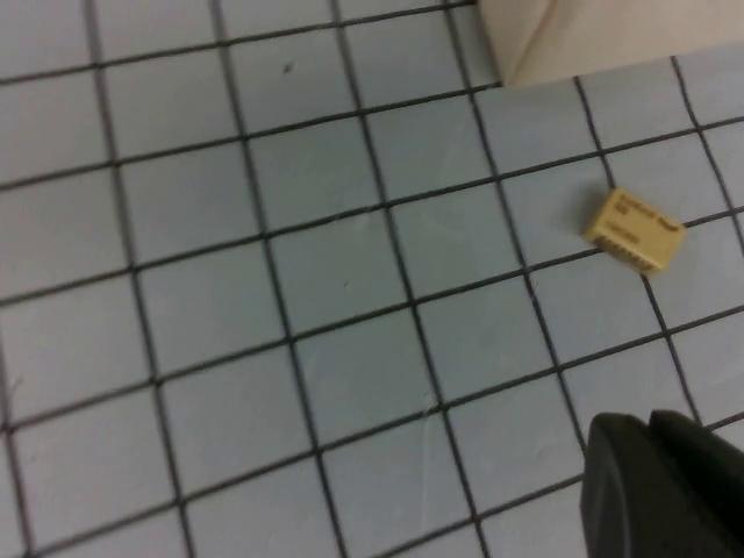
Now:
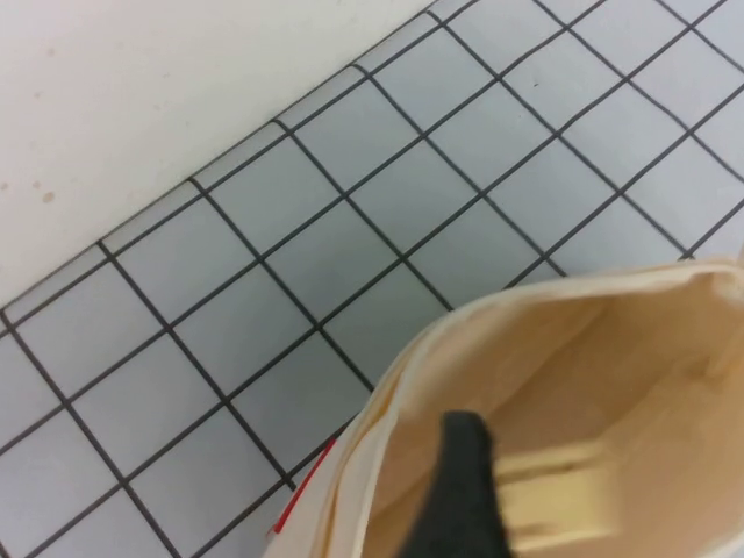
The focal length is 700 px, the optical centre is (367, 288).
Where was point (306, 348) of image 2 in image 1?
out of view
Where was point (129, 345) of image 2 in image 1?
out of view
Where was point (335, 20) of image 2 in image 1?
out of view
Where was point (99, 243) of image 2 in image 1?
out of view
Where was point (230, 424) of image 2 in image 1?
out of view
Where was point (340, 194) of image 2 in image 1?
out of view
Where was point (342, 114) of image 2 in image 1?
out of view
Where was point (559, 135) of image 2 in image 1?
out of view
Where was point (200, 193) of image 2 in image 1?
out of view
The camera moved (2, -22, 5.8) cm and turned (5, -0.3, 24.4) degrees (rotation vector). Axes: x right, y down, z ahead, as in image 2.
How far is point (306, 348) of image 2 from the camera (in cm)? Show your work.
Match in image 1: out of view, so can't triangulate
Depth by eye ≈ 32.9 cm
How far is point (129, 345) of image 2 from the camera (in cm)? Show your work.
Match in image 1: out of view, so can't triangulate
Depth by eye ≈ 31.8 cm
